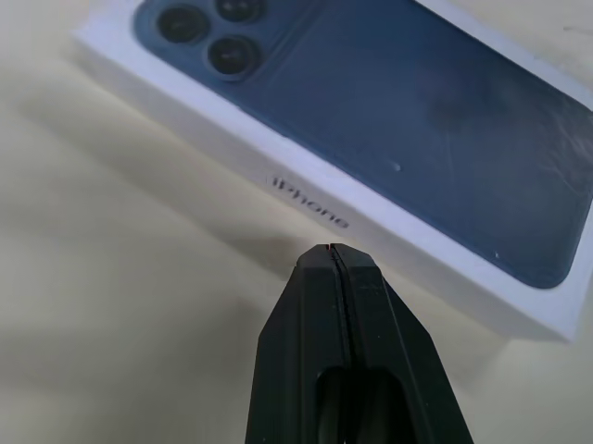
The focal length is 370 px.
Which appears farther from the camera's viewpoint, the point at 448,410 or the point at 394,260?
the point at 394,260

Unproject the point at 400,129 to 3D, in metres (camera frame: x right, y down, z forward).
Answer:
(0.030, -0.028, 0.105)

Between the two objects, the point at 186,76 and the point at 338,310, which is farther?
the point at 186,76

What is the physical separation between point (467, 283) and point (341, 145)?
5.1 cm

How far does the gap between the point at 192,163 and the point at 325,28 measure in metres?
0.058

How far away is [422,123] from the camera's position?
0.108 metres

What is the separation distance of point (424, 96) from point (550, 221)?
0.052m

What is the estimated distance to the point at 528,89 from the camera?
120 millimetres

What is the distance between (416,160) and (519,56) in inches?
2.48

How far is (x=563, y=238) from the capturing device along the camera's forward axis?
0.105 m

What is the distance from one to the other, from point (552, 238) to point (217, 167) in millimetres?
101

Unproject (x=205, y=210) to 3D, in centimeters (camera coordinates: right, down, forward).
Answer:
(-2.7, -0.4, 10.9)

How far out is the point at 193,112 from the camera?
9.8 centimetres

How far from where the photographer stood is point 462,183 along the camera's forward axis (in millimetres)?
104

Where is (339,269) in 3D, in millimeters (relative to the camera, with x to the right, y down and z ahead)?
(9, 10, 78)

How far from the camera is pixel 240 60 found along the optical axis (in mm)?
101

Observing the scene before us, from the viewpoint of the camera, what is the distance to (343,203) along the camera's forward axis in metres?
0.098

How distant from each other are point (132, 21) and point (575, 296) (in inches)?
5.69

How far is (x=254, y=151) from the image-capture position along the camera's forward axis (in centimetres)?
9.9

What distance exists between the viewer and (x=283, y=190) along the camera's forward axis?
4.28 inches

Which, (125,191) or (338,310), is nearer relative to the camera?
(338,310)
